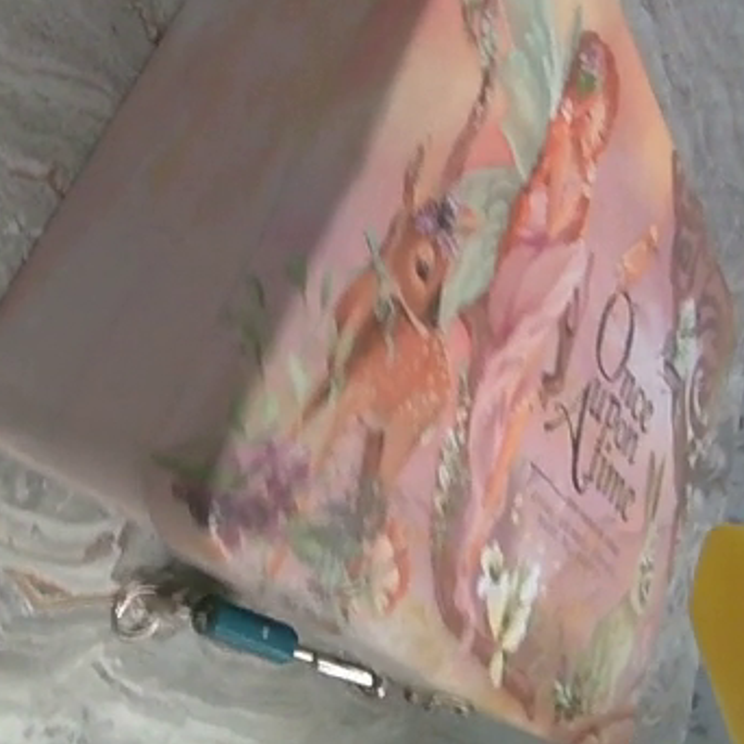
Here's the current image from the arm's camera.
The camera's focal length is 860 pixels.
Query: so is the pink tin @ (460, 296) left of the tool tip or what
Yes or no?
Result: No
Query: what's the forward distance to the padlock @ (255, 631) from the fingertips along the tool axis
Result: Roughly 4.0 in
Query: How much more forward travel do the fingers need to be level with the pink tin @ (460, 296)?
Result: Roughly 3.6 in
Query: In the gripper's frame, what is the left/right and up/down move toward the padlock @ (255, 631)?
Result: 0.1 in to the left and 5.0 in down
